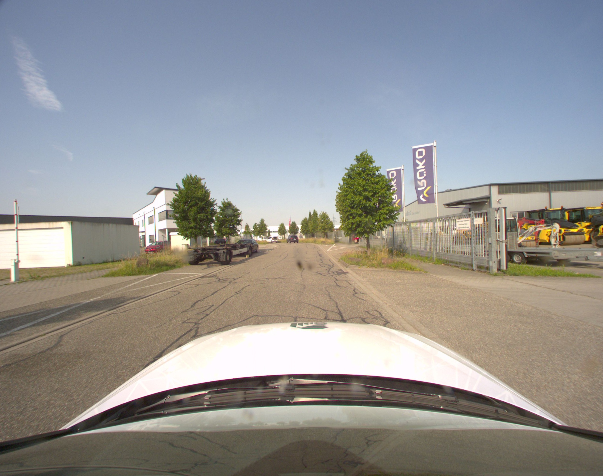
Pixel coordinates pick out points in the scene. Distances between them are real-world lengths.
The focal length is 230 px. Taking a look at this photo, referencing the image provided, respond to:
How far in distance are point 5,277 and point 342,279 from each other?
1664cm

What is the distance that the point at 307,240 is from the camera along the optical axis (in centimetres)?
5068

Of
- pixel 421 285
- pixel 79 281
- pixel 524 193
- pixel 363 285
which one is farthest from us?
pixel 524 193

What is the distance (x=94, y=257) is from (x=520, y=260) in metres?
25.5

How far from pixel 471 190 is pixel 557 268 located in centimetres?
3584

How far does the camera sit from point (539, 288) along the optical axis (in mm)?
5460

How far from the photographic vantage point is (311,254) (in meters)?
19.1

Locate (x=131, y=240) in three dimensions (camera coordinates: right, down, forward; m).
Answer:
(-15.61, 0.35, 20.18)

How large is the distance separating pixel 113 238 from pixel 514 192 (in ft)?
159

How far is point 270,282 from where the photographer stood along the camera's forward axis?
7.86 metres

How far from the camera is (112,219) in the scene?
6205cm

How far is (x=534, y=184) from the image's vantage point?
32.8m

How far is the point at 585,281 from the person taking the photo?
5.85 metres

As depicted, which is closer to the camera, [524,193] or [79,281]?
[79,281]

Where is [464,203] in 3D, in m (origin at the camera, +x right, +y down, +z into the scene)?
(26.00, -5.40, 36.84)

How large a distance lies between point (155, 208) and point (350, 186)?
4293 centimetres

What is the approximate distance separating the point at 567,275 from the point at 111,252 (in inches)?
1017

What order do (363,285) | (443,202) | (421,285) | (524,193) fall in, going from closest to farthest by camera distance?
1. (421,285)
2. (363,285)
3. (524,193)
4. (443,202)

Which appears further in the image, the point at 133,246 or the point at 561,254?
the point at 133,246

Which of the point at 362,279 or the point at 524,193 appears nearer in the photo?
the point at 362,279

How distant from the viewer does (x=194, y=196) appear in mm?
15940

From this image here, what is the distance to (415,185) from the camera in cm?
1200

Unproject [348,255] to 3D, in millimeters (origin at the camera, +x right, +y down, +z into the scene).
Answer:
(2404, 1066, 12772)
